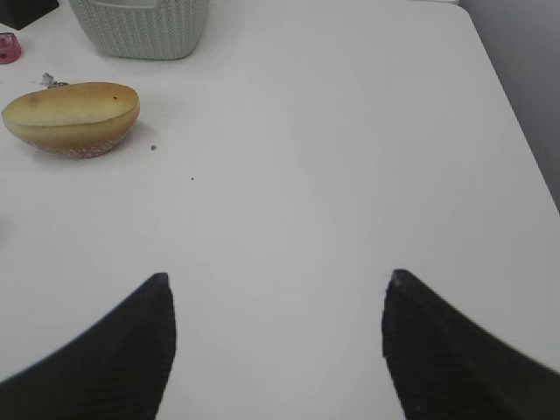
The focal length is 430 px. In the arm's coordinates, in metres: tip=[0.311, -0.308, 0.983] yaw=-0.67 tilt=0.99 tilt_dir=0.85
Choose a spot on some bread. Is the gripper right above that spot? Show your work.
Bread: pixel (73, 118)
Where the gripper would land: (248, 392)
Offset right in the picture ≈ -0.163 m
Offset up in the picture ≈ 0.220 m
Picture right, in the arm's axes = (cos(yaw), sin(yaw)) = (cos(-0.67), sin(-0.67)) = (0.784, -0.621)
Picture up, in the arm's axes = (-sin(yaw), cos(yaw)) = (0.621, 0.784)
Move = offset right × picture right + offset up × picture up = -0.163 × (0.784, -0.621) + 0.220 × (0.621, 0.784) = (0.009, 0.274) m
New position = tip + move = (0.311, -0.308) + (0.009, 0.274) = (0.320, -0.034) m
Distance to move = √(0.009² + 0.274²) = 0.274 m
Lined up (within 0.02 m)? 0.274 ≥ 0.02, so no
